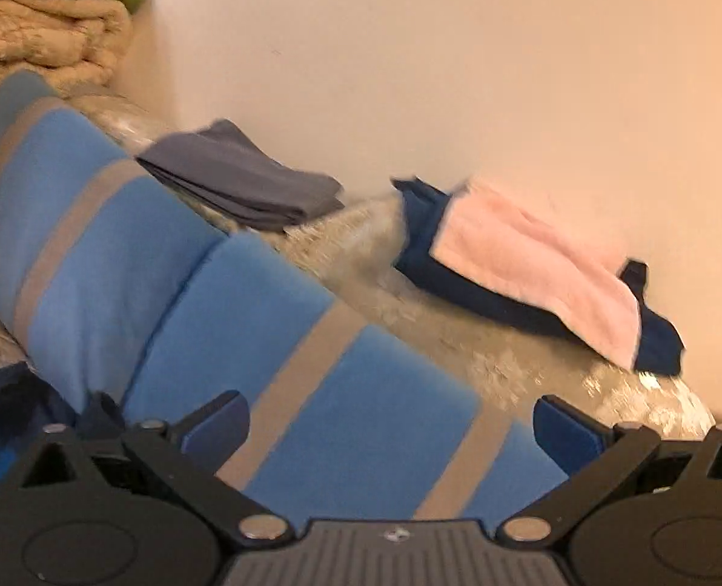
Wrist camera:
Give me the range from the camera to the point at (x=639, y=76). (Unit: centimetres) About 62.6 centimetres.
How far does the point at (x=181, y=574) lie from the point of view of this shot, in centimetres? About 4.8 centimetres.
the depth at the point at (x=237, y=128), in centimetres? About 81.2 centimetres.
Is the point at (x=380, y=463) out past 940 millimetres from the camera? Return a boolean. False
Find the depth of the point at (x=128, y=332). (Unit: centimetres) About 56.2 centimetres.
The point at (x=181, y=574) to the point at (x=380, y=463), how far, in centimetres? About 47.2 centimetres.
